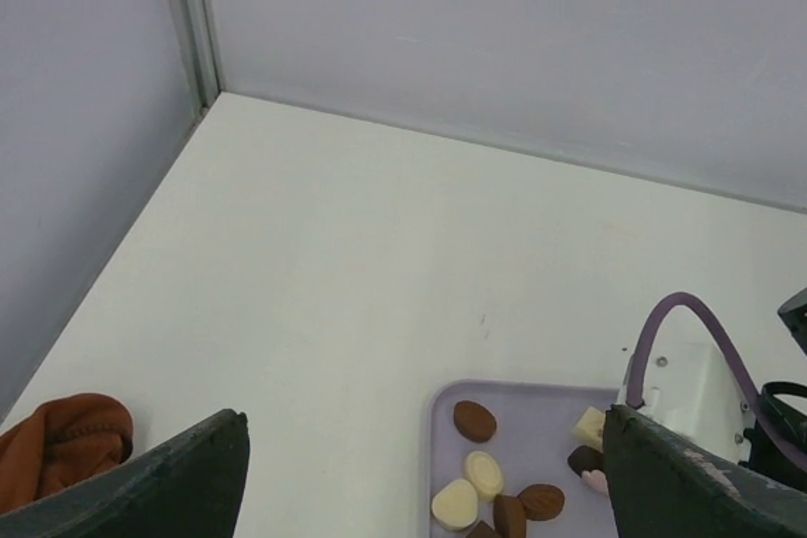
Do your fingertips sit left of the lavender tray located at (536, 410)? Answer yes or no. Yes.
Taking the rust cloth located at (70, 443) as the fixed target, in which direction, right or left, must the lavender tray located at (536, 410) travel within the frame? Left.
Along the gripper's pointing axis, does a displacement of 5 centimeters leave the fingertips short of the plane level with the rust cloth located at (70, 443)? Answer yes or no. Yes.
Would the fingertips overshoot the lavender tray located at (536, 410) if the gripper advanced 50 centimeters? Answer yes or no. Yes.
